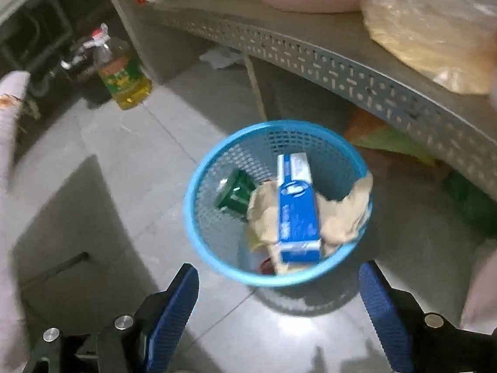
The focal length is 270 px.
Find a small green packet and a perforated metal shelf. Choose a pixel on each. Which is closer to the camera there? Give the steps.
Small green packet: pixel (234, 195), depth ~ 41.9 cm
Perforated metal shelf: pixel (342, 74), depth ~ 28.6 cm
Comparison: 28.6 < 41.9
Closer: perforated metal shelf
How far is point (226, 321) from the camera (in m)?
0.486
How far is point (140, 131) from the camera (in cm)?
81.7
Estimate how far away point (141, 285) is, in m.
0.552
